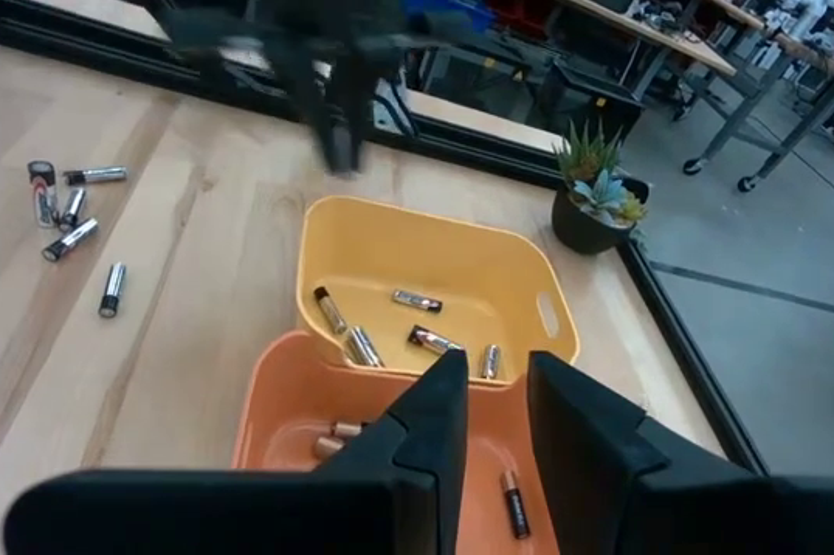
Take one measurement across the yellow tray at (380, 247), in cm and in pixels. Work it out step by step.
Physical size ≈ 21.2 cm
Edges: (298, 274), (567, 310)
Size in pixels = √((567 - 298)² + (310 - 274)²) = 271 px
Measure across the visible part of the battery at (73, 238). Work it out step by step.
Physical size ≈ 4.3 cm
Edges: (45, 258), (97, 222)
Size in pixels = √((97 - 45)² + (258 - 222)²) = 63 px
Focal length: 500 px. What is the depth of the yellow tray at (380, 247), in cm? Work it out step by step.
Distance = focal length · physical size / size in pixels = 500 · 21.2 / 271 = 39.1 cm
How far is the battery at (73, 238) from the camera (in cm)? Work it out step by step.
Distance = focal length · physical size / size in pixels = 500 · 4.3 / 63 = 34.1 cm
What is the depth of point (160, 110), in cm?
49.9
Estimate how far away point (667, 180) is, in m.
3.15
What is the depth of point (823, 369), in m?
2.25
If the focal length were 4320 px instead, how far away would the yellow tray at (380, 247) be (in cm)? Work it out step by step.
Distance = focal length · physical size / size in pixels = 4320 · 21.2 / 271 = 337.9 cm
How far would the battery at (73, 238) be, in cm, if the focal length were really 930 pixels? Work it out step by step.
Distance = focal length · physical size / size in pixels = 930 · 4.3 / 63 = 63.5 cm
